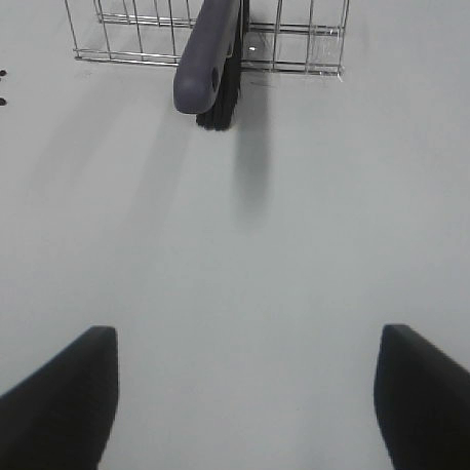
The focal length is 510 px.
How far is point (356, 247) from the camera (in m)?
0.421
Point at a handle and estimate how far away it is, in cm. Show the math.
Position in the image: (199, 72)
Edges: (186, 48), (224, 60)
Apparent size = √((224 - 186)² + (60 - 48)²) = 40 px
Actual size ≈ 2.7 cm
Distance = focal length · actual size / apparent size = 510 · 2.7 / 40 = 34.4 cm
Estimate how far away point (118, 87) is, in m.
0.547
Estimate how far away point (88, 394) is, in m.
0.098
